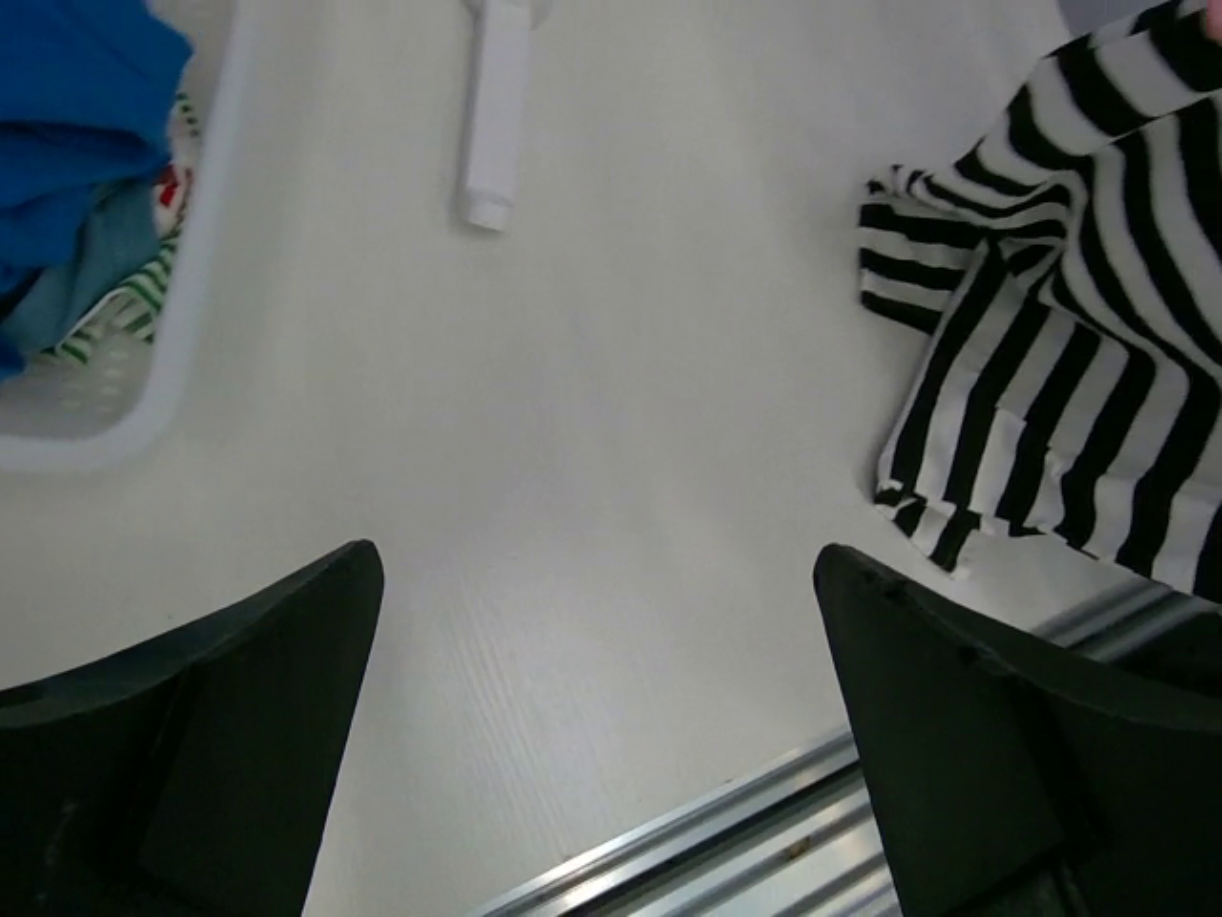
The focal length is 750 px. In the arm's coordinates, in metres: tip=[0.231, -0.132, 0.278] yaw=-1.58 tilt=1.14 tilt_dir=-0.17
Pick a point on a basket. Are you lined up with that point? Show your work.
Basket: at (65, 411)
Going straight down, the gripper lands at: (437, 617)
Error right in the picture ≈ -0.184 m
Error up in the picture ≈ 0.092 m
Picture right, in the arm's axes = (cos(yaw), sin(yaw)) = (cos(-1.58), sin(-1.58)) = (-0.009, -1.000)
Picture up, in the arm's axes = (-sin(yaw), cos(yaw)) = (1.000, -0.009)
Move = error right × picture right + error up × picture up = -0.184 × (-0.009, -1.000) + 0.092 × (1.000, -0.009) = (0.094, 0.183) m
Target = tip + move = (0.231, -0.132) + (0.094, 0.183) = (0.325, 0.051) m
Length of the move = √(0.094² + 0.183²) = 0.206 m
Lined up (within 0.02 m)? 0.206 ≥ 0.02, so no
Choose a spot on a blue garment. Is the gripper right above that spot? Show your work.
Blue garment: at (117, 243)
Going straight down, the gripper lands at: (437, 617)
Error right in the picture ≈ -0.157 m
Error up in the picture ≈ 0.154 m
Picture right, in the arm's axes = (cos(yaw), sin(yaw)) = (cos(-1.58), sin(-1.58)) = (-0.009, -1.000)
Picture up, in the arm's axes = (-sin(yaw), cos(yaw)) = (1.000, -0.009)
Move = error right × picture right + error up × picture up = -0.157 × (-0.009, -1.000) + 0.154 × (1.000, -0.009) = (0.155, 0.156) m
Target = tip + move = (0.231, -0.132) + (0.155, 0.156) = (0.386, 0.024) m
Length of the move = √(0.155² + 0.156²) = 0.220 m
Lined up (within 0.02 m)? 0.220 ≥ 0.02, so no
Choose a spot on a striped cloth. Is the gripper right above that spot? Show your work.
Striped cloth: at (1072, 214)
Going straight down, the gripper lands at: (437, 617)
Error right in the picture ≈ 0.332 m
Error up in the picture ≈ 0.234 m
Picture right, in the arm's axes = (cos(yaw), sin(yaw)) = (cos(-1.58), sin(-1.58)) = (-0.009, -1.000)
Picture up, in the arm's axes = (-sin(yaw), cos(yaw)) = (1.000, -0.009)
Move = error right × picture right + error up × picture up = 0.332 × (-0.009, -1.000) + 0.234 × (1.000, -0.009) = (0.231, -0.334) m
Target = tip + move = (0.231, -0.132) + (0.231, -0.334) = (0.462, -0.466) m
Length of the move = √(0.231² + (-0.334)²) = 0.406 m
Lined up (within 0.02 m)? 0.406 ≥ 0.02, so no
